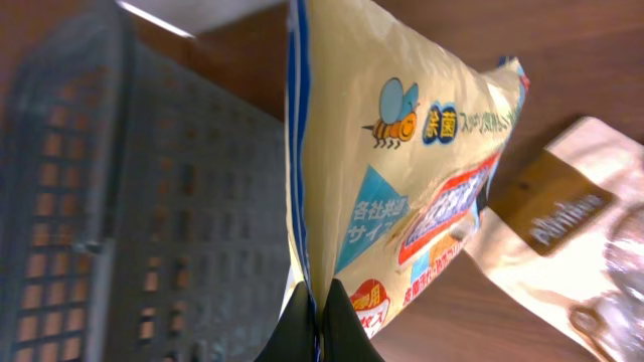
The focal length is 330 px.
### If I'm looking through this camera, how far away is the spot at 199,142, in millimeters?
Around 263 mm.

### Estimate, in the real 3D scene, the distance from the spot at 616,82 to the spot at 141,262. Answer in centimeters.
Around 40.1 cm.

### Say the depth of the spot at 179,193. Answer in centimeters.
Around 24.5 cm.

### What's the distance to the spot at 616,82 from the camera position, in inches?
Around 10.8 in.

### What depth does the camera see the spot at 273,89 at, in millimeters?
Around 528 mm.

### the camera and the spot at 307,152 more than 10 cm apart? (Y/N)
N.

